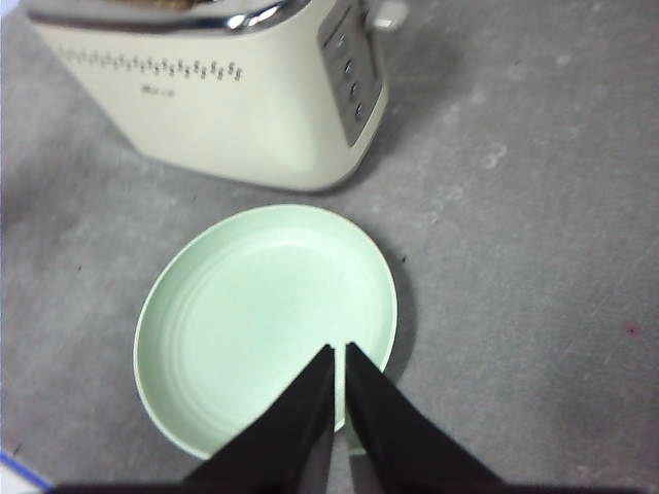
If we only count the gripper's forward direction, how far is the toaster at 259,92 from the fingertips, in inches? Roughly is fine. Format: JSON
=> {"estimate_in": 9}
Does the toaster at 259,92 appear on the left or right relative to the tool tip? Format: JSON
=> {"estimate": "left"}
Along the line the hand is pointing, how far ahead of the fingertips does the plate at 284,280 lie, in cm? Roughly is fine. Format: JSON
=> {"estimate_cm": 24}
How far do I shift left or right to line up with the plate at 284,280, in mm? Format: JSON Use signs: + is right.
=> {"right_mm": -44}
